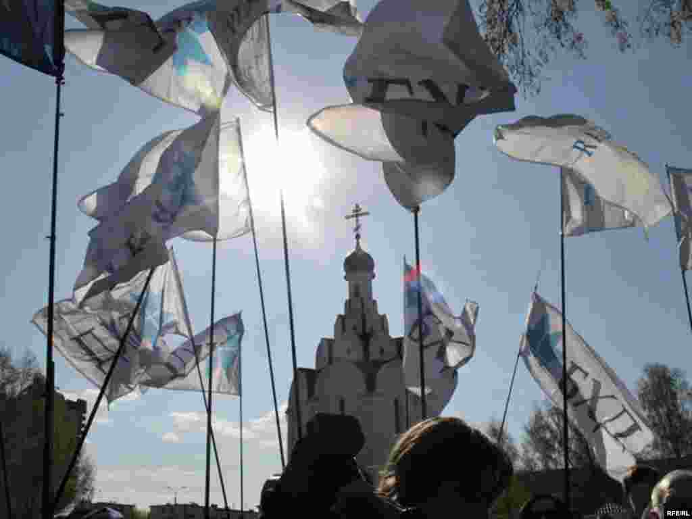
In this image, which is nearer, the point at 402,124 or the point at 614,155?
the point at 402,124

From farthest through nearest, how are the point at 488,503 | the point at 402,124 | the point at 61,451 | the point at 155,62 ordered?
1. the point at 61,451
2. the point at 155,62
3. the point at 402,124
4. the point at 488,503

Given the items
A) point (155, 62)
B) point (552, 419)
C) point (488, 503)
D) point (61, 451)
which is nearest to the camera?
point (488, 503)

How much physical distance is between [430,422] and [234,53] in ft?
20.7

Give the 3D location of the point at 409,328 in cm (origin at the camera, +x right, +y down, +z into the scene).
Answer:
(105, 115, 1375)

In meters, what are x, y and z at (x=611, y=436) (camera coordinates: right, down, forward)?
(3.51, 2.34, 10.98)

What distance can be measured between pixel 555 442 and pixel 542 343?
51387 millimetres

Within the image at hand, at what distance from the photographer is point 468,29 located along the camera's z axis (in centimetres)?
671

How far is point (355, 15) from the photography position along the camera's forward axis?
8906 mm

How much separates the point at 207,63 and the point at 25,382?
35.1m

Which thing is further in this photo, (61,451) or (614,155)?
(61,451)

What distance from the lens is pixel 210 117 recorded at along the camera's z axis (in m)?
8.45

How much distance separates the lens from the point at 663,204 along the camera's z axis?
29.1 feet

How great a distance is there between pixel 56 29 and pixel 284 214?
8.15ft

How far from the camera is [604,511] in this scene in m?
7.05

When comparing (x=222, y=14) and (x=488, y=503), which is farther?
(x=222, y=14)

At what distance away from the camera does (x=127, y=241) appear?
785 centimetres

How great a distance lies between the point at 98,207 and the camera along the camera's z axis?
416 inches

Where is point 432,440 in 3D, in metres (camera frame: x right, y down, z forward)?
(0.22, 0.47, 2.14)

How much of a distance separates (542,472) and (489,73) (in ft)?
157

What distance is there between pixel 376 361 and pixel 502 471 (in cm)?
4811

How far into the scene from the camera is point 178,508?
7031 cm

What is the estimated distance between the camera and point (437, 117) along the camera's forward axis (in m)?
6.60
